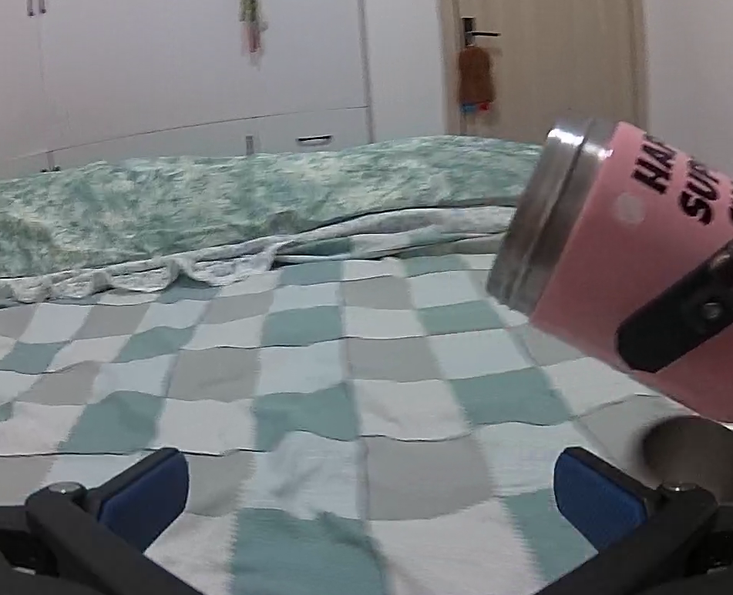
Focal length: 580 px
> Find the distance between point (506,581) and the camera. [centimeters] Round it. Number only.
31
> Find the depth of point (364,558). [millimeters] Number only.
339
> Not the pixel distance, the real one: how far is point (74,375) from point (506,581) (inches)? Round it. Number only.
22
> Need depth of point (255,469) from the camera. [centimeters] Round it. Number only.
45
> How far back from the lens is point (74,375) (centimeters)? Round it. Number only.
63
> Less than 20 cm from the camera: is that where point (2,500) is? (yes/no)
No.
